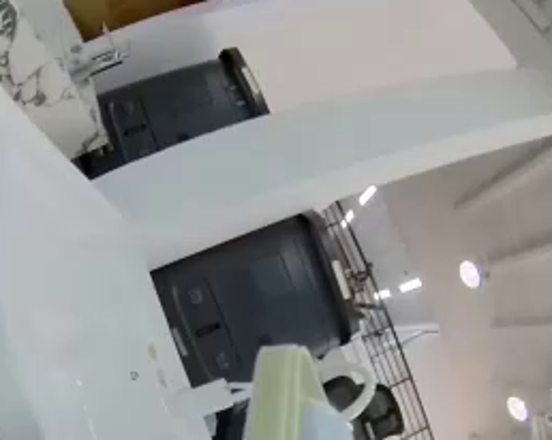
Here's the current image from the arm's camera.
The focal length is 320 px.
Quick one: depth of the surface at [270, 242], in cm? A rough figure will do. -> The depth is 105 centimetres.
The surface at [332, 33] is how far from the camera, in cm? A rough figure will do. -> 163 centimetres from the camera.
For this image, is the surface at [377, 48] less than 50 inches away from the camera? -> No
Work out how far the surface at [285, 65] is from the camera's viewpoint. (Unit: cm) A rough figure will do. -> It's 155 centimetres away.
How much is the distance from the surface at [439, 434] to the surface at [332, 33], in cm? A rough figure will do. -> Straight line: 663 centimetres.
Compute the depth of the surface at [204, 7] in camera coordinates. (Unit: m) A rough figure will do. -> The surface at [204, 7] sits about 1.37 metres away.
